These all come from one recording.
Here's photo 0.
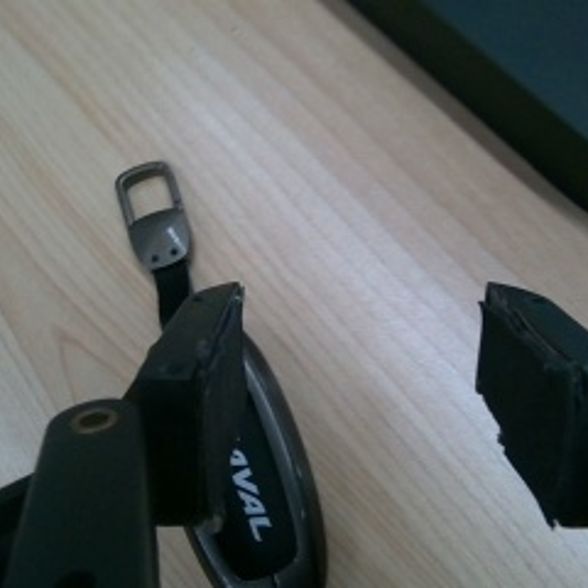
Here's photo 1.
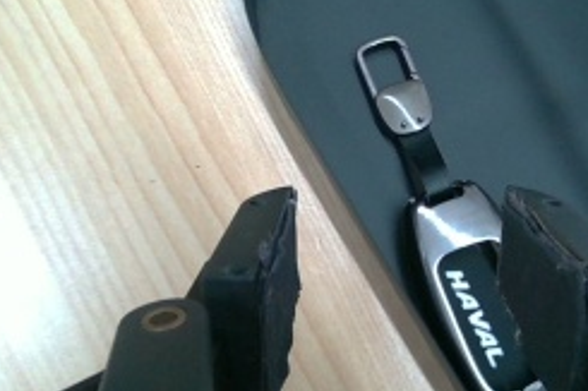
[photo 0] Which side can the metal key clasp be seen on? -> Left.
